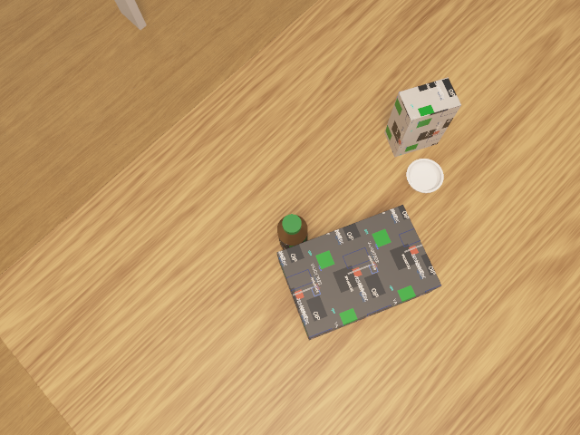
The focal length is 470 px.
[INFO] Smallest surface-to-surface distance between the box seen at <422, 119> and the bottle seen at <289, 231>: 221 millimetres
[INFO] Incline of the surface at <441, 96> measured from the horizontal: 0 deg
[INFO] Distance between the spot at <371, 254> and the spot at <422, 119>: 230 millimetres
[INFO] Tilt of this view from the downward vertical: 17 deg
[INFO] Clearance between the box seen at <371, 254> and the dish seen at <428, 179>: 64 millimetres
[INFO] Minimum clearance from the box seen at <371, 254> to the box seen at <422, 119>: 120 millimetres
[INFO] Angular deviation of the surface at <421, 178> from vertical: 90 deg
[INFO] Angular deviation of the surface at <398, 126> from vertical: 0 deg
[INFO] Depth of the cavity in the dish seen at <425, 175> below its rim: 11 millimetres
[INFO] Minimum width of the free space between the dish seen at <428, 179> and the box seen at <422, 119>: 22 millimetres
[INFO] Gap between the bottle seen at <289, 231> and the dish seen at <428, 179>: 206 millimetres
